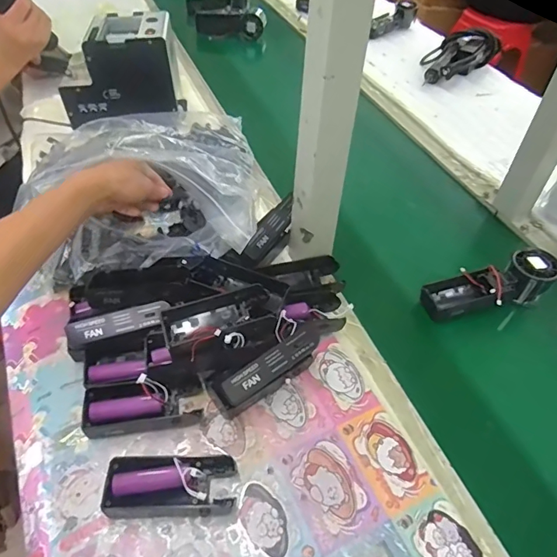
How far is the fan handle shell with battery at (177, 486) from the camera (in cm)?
39.9
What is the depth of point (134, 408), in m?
0.43
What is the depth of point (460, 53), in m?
0.96
